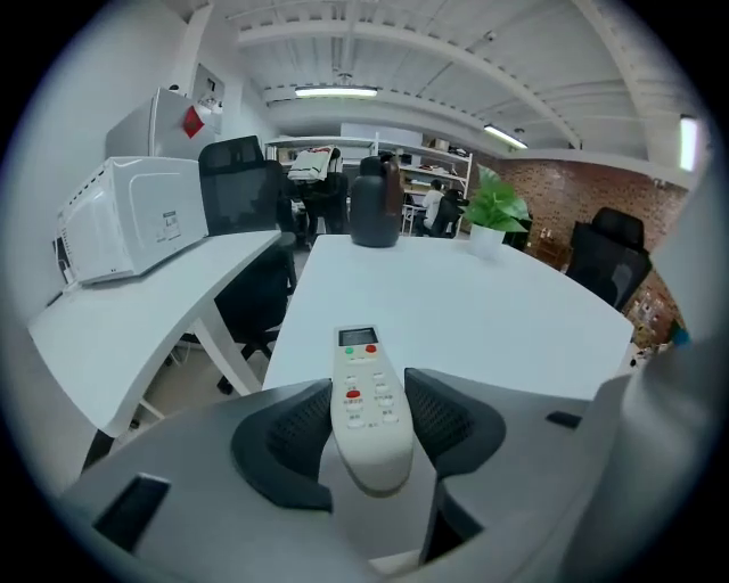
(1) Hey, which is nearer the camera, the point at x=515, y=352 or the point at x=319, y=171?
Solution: point at x=515, y=352
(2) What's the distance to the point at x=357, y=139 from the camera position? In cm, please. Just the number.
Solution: 236.8
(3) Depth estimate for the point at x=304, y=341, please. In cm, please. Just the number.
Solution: 15.9
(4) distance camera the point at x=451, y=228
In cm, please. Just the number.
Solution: 233.8
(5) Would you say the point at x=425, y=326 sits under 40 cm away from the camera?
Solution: Yes
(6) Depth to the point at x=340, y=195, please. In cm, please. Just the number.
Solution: 131.6
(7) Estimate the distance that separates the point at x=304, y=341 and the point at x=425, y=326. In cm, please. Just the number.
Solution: 13.1
